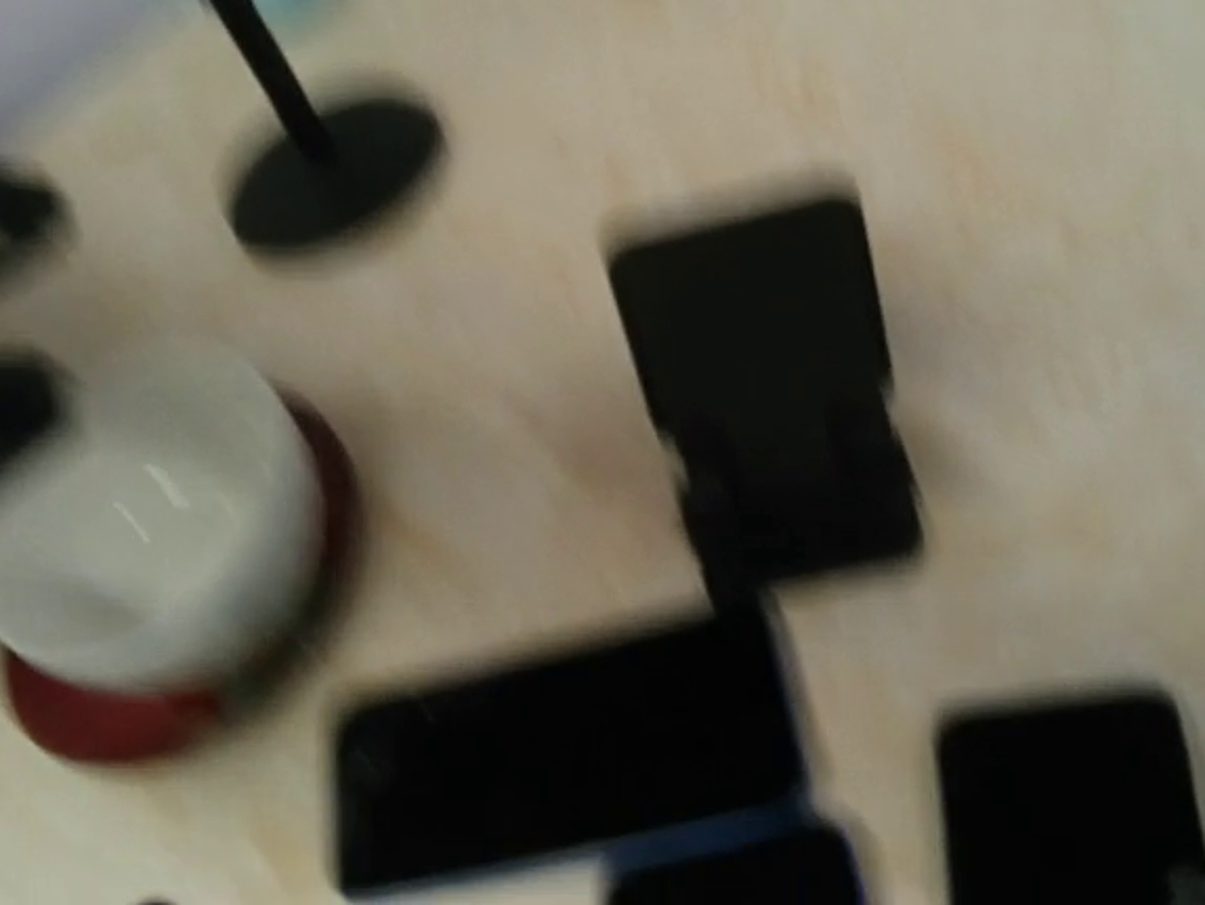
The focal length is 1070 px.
### Please work out how wide the black folding phone stand at (752, 316) is. Give it in centimetres. Answer in JSON.
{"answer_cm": 6.7}

### Depth-wise, the black folding phone stand at (752, 316) or the white bowl: which comes first? Answer in JSON.
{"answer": "black folding phone stand"}

